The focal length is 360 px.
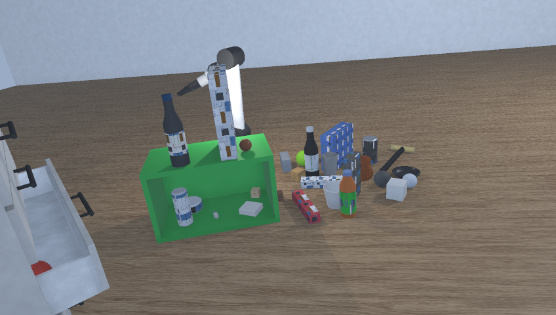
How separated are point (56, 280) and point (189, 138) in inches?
64.57

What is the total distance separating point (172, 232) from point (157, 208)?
10.1 cm

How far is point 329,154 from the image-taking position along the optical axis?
5.100ft

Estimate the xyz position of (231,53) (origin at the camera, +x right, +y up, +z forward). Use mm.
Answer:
(-195, 439, 1503)

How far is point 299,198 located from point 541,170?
3.246 ft

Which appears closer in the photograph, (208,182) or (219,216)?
(219,216)

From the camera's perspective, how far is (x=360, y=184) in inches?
54.74

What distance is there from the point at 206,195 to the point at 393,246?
2.421 ft

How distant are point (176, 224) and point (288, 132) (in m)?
1.05

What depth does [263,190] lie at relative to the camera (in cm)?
145.8

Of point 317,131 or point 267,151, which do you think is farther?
point 317,131

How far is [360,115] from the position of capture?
233.8 cm

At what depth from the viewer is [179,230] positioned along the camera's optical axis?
1242 millimetres

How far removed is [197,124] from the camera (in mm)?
2489

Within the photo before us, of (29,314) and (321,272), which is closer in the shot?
(29,314)

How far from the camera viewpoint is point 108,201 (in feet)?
5.02

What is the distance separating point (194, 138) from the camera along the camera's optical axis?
2.20m

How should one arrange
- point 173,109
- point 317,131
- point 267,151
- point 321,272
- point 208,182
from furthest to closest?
point 317,131, point 208,182, point 267,151, point 173,109, point 321,272

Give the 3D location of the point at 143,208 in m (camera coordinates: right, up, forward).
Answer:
(-0.546, -0.207, 1.449)

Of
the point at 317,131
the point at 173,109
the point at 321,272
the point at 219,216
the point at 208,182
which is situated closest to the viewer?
the point at 321,272

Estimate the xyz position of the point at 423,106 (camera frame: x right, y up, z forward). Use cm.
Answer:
(97.3, 34.0, 238.4)

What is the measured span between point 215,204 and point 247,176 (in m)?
0.17

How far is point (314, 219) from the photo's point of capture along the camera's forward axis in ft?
4.04
